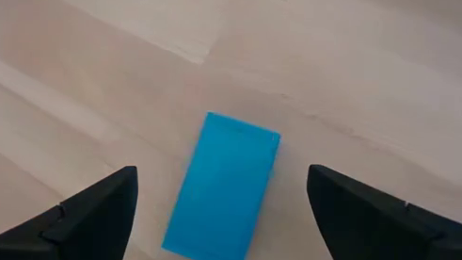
Right now, the blue block is 22 mm from the gripper tips.
